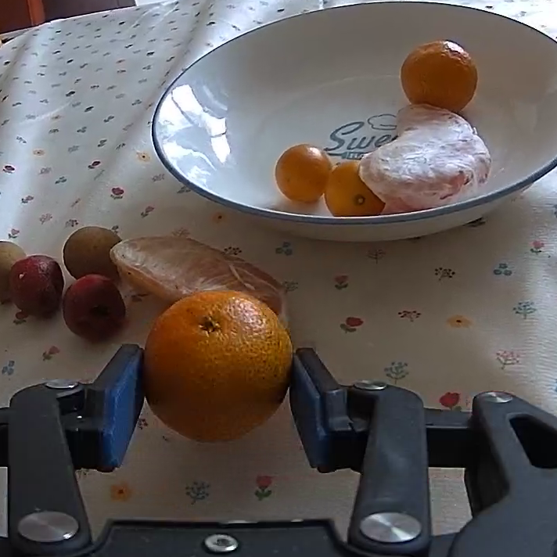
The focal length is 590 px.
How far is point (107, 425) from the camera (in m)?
0.09
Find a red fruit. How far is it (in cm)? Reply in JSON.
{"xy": [36, 279], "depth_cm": 23.6}
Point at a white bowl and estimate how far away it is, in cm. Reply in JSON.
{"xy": [314, 77], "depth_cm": 33.1}
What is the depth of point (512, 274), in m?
0.20
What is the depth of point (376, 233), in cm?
19.8
